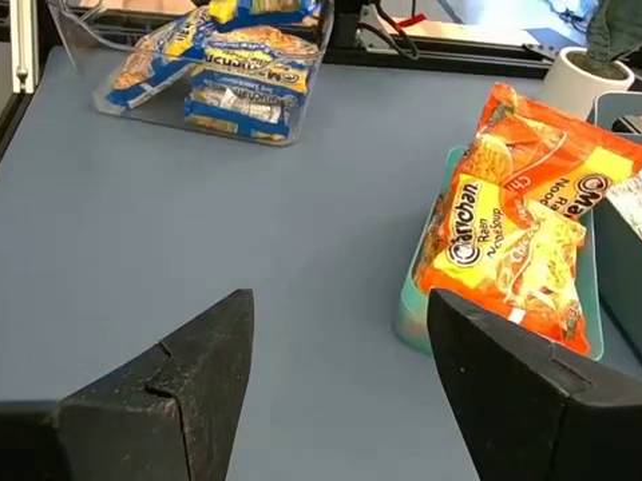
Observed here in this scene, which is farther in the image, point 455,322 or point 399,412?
point 399,412

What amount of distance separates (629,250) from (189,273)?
344 millimetres

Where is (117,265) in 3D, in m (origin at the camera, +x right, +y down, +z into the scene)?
(-0.156, 0.019, 0.328)

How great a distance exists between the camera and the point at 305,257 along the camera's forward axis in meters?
0.365

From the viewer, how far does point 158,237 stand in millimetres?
352

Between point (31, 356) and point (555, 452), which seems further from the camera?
point (31, 356)

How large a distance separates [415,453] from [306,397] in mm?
76

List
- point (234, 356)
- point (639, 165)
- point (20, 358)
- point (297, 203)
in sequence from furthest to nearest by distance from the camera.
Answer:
point (297, 203) → point (639, 165) → point (20, 358) → point (234, 356)

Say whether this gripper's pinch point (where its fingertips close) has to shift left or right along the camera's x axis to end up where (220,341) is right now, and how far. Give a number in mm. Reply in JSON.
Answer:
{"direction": "left", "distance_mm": 25}

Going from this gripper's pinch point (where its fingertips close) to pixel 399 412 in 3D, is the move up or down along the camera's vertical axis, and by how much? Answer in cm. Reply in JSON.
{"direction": "down", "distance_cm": 9.6}

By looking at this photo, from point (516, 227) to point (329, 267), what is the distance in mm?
146

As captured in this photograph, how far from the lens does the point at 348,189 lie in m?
0.432

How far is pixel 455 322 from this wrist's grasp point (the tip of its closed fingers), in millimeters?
27

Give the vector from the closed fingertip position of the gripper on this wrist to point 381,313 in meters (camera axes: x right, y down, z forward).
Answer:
(0.040, 0.039, 0.232)

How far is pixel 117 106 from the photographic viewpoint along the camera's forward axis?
0.439 metres

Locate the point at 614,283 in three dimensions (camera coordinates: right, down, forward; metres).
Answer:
(0.243, 0.036, 0.364)

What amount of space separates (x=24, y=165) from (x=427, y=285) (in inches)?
14.20

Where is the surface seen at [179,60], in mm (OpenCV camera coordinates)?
(-136, -173, 413)

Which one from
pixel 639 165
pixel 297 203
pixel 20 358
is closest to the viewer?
pixel 20 358

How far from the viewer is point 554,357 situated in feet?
0.232

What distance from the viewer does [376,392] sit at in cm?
29.7

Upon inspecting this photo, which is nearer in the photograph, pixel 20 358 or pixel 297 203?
pixel 20 358

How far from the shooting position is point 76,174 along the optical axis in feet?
1.256

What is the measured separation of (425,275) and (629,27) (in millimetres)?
441

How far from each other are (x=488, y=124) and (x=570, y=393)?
1.054ft

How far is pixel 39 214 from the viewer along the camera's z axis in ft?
1.137

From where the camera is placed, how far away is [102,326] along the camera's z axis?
29.3 cm
